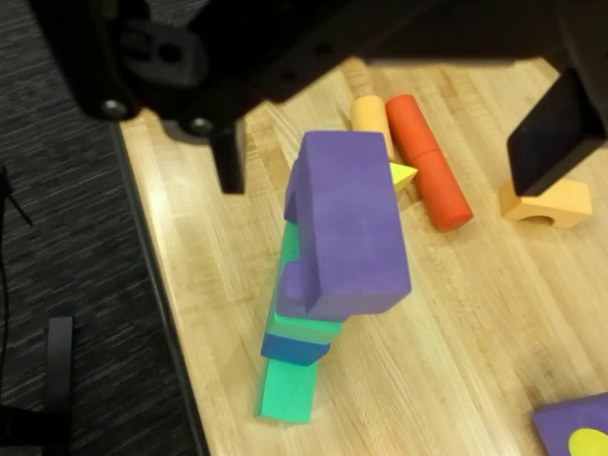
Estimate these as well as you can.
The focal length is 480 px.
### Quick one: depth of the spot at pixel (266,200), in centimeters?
The spot at pixel (266,200) sits about 41 cm away.

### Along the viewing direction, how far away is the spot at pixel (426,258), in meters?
That's 0.42 m.

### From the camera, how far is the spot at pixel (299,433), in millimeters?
Roughly 340 mm.

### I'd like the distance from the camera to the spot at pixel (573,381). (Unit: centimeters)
39 cm.

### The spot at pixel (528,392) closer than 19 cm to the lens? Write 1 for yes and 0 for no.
0

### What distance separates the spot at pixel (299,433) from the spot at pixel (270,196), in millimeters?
I get 190 mm.

